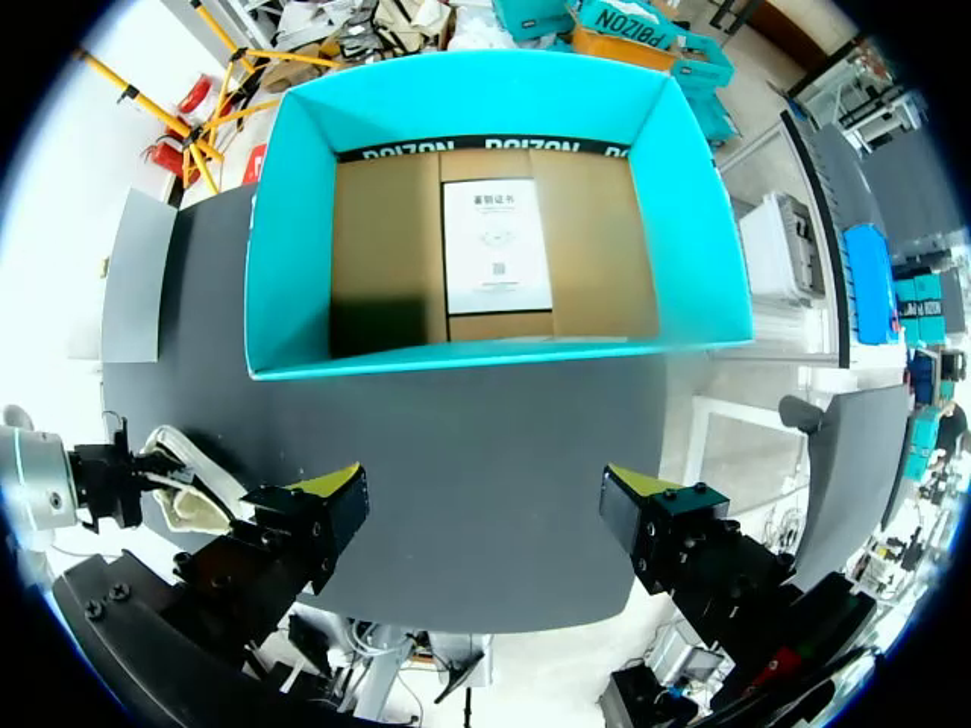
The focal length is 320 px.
(1) How much distance lies between the teal box at (383, 109) and the white label at (496, 272), point to point, in millimeters? A rough figure will do.
Solution: 230 mm
(2) Does the white label at (496, 272) have a width larger than 60 mm? Write 1 for yes and 0 for no.
Solution: 1
(3) What's the distance from my viewpoint to the white label at (496, 272), in millimeters? A rough figure will do.
Solution: 346 mm
